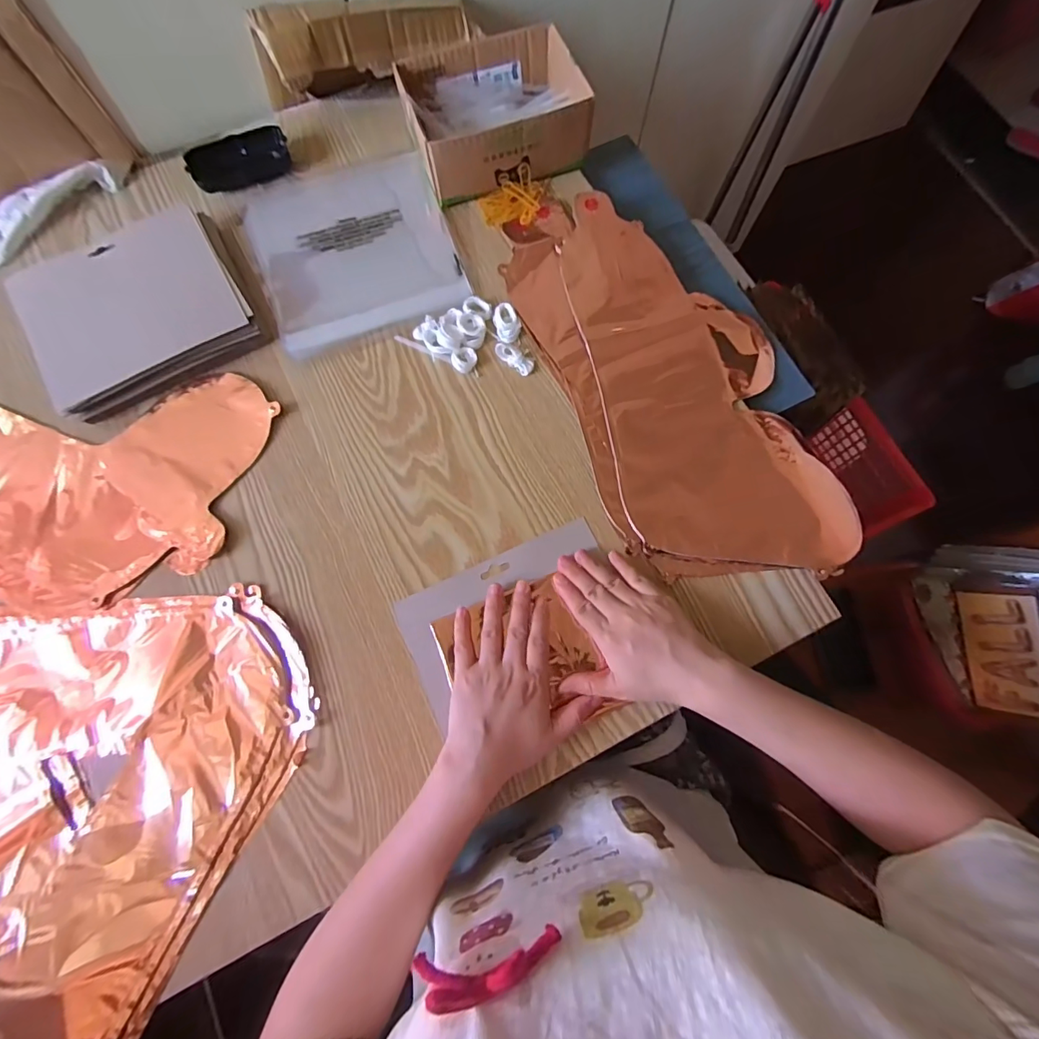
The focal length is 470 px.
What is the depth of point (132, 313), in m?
0.460
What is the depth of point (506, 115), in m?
0.485
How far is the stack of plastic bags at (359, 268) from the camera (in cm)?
52.2
